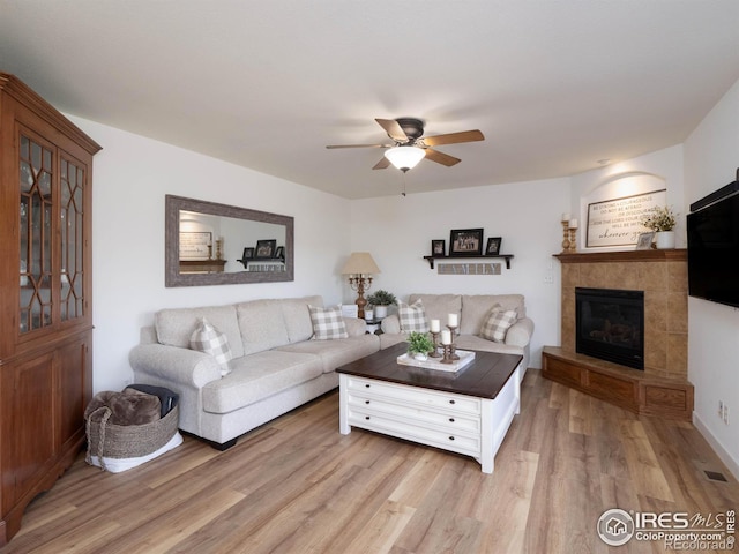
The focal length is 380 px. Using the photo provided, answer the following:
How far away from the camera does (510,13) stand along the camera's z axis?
1.60 m

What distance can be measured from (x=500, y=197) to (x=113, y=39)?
4.31 m

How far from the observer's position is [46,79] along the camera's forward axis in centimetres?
216

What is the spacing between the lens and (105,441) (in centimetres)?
240

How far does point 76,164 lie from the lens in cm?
253

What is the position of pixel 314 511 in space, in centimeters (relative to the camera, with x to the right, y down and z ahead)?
(-29, 125, 200)

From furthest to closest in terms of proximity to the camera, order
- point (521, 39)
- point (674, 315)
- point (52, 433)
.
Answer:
point (674, 315)
point (52, 433)
point (521, 39)

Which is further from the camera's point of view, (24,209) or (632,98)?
(632,98)

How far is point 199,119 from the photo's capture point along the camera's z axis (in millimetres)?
2750

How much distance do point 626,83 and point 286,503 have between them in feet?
10.2

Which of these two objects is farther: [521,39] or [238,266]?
[238,266]

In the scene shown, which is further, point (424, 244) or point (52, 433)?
point (424, 244)

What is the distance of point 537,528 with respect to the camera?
1849 mm

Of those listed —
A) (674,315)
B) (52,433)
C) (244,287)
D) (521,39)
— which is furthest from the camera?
(244,287)

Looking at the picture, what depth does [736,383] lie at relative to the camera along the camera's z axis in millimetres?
2312

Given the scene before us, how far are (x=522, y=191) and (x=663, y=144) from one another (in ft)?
5.22

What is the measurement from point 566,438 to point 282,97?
3132 millimetres

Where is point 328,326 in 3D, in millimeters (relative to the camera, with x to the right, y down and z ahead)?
(-465, 557, 4289)

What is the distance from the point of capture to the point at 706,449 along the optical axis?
8.59ft

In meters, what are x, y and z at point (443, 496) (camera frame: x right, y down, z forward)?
(0.42, 1.23, 2.12)

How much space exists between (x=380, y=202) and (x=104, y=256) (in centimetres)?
375

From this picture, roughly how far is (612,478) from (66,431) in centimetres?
340

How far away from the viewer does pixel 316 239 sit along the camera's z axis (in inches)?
206
